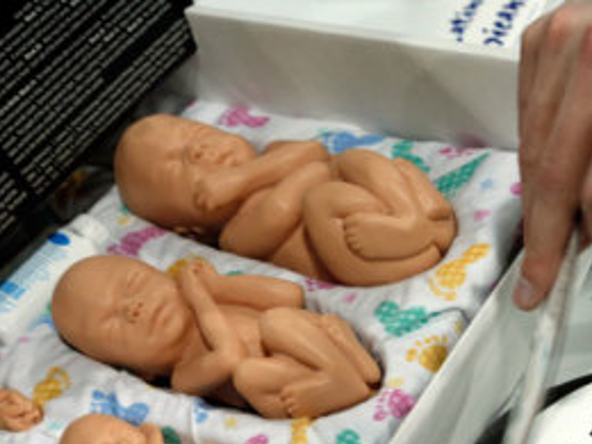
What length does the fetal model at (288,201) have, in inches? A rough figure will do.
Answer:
7 in.
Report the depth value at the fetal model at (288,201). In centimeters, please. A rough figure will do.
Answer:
75 cm.
